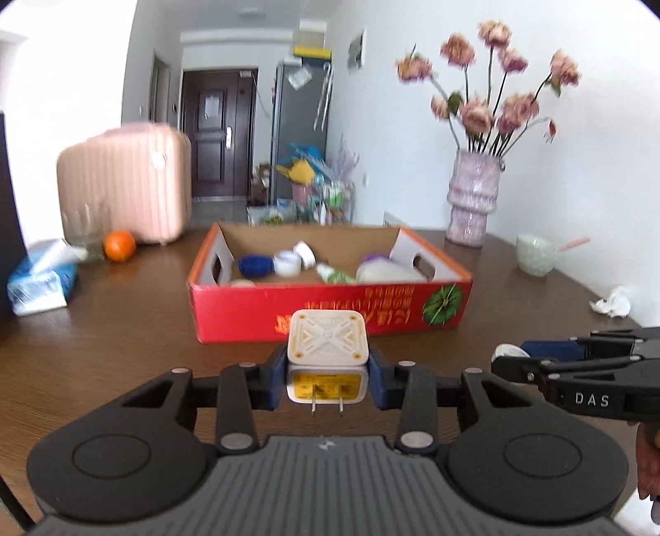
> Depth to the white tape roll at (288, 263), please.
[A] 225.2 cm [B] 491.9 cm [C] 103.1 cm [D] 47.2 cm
[D]
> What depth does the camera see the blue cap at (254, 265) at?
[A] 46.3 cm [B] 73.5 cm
[A]
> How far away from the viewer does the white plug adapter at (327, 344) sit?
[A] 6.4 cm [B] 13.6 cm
[B]
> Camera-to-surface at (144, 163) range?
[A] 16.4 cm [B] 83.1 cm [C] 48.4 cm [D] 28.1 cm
[C]
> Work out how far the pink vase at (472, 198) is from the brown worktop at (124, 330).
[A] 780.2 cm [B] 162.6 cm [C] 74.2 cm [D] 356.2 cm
[C]
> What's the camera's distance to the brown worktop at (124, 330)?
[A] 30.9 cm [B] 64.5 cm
[A]
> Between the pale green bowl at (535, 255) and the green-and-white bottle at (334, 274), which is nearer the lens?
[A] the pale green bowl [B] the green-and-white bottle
[B]
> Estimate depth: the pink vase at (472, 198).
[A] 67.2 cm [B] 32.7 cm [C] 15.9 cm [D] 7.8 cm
[A]
